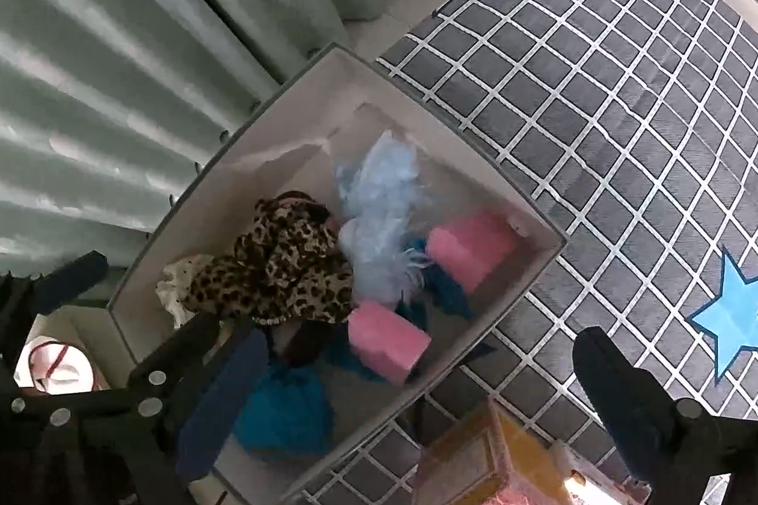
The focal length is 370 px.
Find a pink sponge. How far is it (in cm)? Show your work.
Location: (389, 346)
Edge pixels: (348, 318), (416, 363)
Apparent span = sqrt((416 - 348)**2 + (363 - 318)**2) = 82 px
True span ~ 4.7 cm
Distance = focal length * true span / apparent span = 370 * 4.7 / 82 = 21.2 cm
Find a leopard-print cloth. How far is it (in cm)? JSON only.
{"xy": [286, 268], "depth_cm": 22.4}
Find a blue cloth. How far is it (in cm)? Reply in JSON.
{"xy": [286, 417], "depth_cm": 23.6}
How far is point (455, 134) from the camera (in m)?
0.219
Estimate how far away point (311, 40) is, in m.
0.901
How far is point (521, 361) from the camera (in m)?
0.282
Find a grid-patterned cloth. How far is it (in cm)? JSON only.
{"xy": [617, 89], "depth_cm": 30.6}
